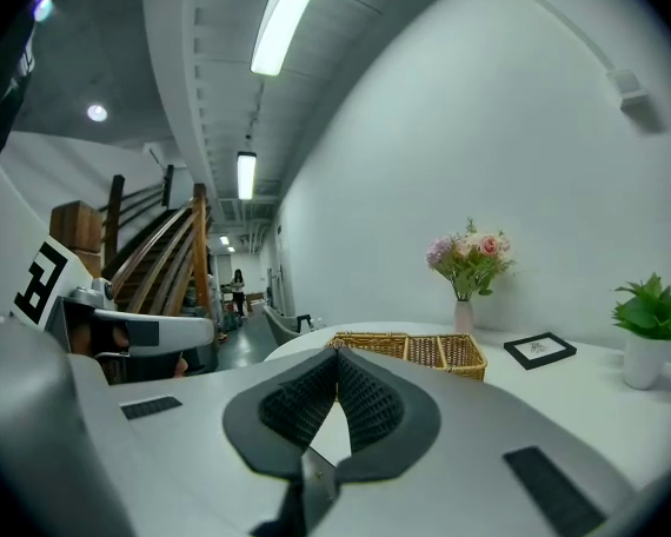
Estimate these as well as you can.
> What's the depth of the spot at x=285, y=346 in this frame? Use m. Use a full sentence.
The spot at x=285, y=346 appears at a camera distance of 0.612 metres.
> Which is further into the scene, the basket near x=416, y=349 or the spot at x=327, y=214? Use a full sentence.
Between the basket near x=416, y=349 and the spot at x=327, y=214, the object deeper in the scene is the spot at x=327, y=214.
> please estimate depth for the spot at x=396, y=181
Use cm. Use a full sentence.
The distance between the lens and the spot at x=396, y=181 is 76.0 centimetres.
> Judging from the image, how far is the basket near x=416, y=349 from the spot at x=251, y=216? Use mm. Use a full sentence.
The estimated distance from the spot at x=251, y=216 to the basket near x=416, y=349 is 4521 millimetres.
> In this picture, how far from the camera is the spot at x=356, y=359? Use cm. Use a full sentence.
The depth of the spot at x=356, y=359 is 9.5 centimetres.
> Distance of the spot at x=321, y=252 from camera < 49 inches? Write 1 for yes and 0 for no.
0
